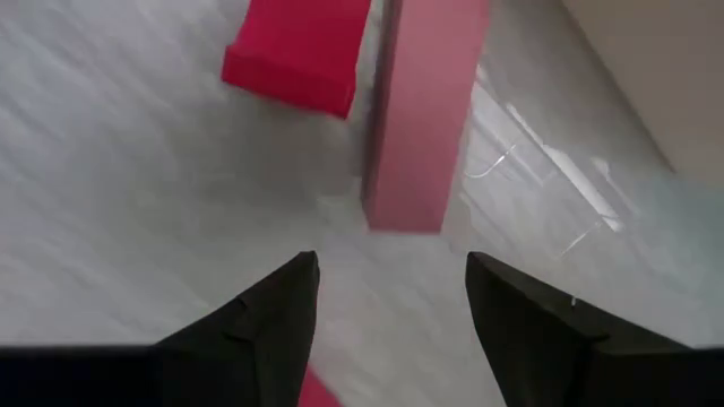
Q1. Would a gripper moving from the pinkish bar to the red block located at (x=295, y=51) need to go rightward in the frame?
A1. No.

Q2. A tray lid slides in from the camera's right side. Which is hidden last: the red block located at (x=295, y=51) or the pinkish bar?
A2. The red block.

